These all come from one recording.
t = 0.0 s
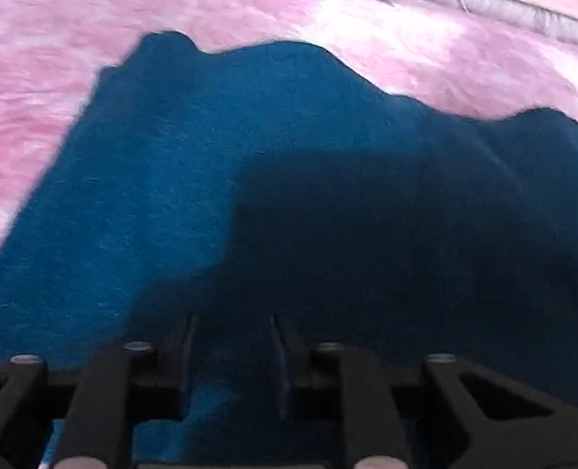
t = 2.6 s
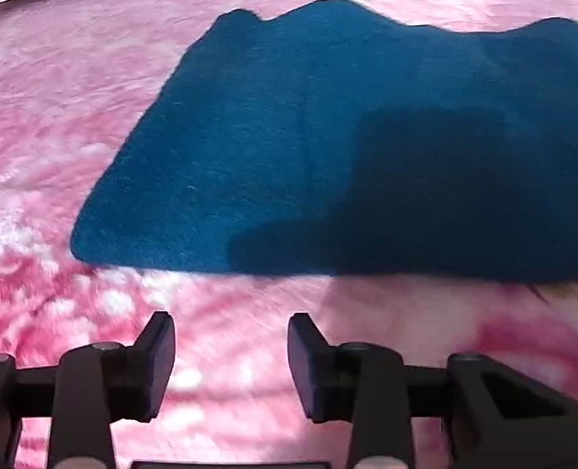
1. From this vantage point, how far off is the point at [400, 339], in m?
0.223
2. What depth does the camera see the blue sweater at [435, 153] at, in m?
0.264
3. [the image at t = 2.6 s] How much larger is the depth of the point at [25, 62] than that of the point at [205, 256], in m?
0.264
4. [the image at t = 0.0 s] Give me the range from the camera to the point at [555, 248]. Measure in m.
0.223
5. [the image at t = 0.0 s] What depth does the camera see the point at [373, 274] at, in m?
0.191
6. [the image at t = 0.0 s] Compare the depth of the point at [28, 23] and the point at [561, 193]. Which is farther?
point at [28, 23]
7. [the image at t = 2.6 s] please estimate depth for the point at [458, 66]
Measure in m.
0.317
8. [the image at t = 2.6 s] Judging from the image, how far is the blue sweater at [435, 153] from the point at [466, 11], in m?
0.393
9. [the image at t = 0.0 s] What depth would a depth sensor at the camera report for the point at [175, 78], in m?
0.276
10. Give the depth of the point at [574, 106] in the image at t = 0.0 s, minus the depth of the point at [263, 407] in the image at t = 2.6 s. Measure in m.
0.362
